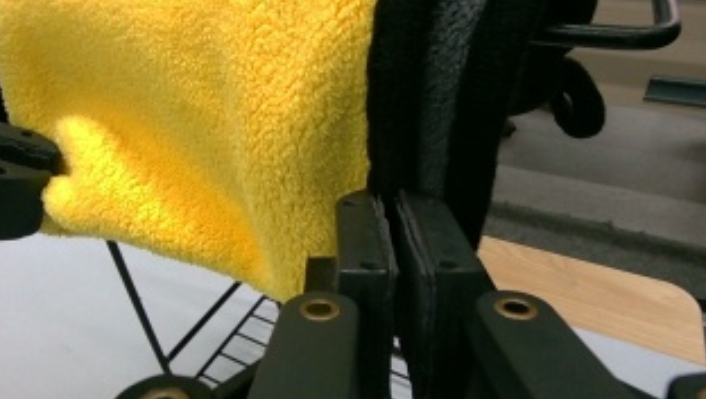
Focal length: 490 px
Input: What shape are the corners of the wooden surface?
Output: The visible corner of the wooden surface is rounded.
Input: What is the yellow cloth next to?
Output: A black and grey fabric
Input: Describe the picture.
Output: Dark gripper jaws are in front of a fuzzy yellow cloth and black and grey fabric, with thin black wire bars and a light wooden surface behind.
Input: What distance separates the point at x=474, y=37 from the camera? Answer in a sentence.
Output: As far as I can tell, the point at x=474, y=37 is 110 millimeters from the camera.
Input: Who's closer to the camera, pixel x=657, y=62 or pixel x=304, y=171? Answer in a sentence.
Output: Of pixel x=657, y=62 and pixel x=304, y=171, the camera is closer to pixel x=304, y=171.
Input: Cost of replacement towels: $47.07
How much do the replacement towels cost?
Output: The replacement towels cost $47.07.
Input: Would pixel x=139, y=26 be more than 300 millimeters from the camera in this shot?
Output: no
